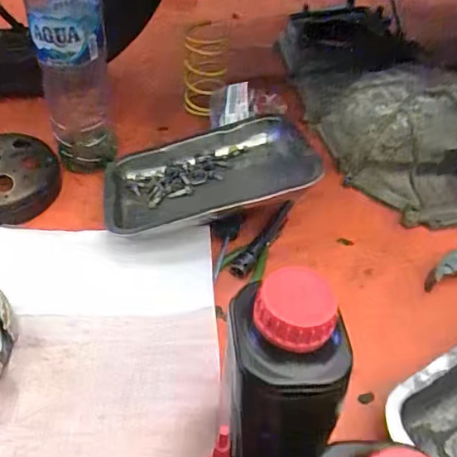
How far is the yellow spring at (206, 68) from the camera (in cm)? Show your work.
Endpoints: (208, 21), (203, 116)
True size ≈ 15.1 cm
Size in pixels = √((208 - 203)² + (116 - 21)²) = 95 px
Focal length ≈ 500 px
Depth = focal length × true size / size in pixels = 500 × 15.1 / 95 = 79.5 cm
